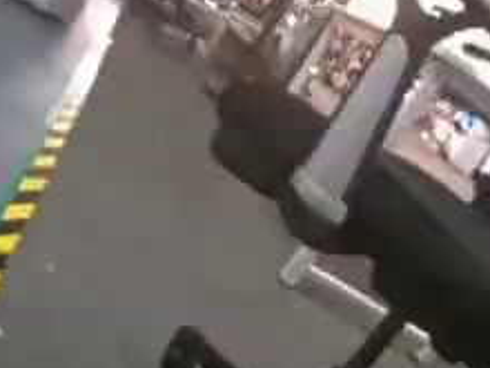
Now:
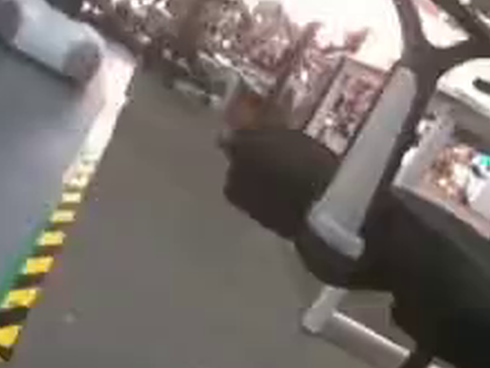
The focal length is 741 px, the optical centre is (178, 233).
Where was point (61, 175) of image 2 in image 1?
[43, 118]
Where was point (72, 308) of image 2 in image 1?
[52, 257]
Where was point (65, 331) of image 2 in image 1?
[46, 280]
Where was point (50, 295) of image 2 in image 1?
[29, 242]
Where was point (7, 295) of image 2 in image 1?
out of view
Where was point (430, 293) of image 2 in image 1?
[410, 261]
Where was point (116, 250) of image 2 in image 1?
[98, 198]
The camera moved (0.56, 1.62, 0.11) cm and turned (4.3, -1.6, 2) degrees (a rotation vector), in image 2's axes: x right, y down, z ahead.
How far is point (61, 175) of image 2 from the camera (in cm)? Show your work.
In image 1: (43, 118)
Lens distortion: small
Without the rotation = (43, 118) rotated by (-4.3, 1.6, -2) degrees = (62, 179)
Disparity in y = 179 - 175 = 4 px, too small to triangulate
Estimated depth ≈ 241.3 cm
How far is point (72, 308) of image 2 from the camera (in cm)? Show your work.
In image 1: (52, 257)
Lens distortion: small
Without the rotation = (52, 257) rotated by (-4.3, 1.6, -2) degrees = (74, 317)
Disparity in y = 317 - 308 = 9 px, too small to triangulate
Estimated depth ≈ 154.3 cm
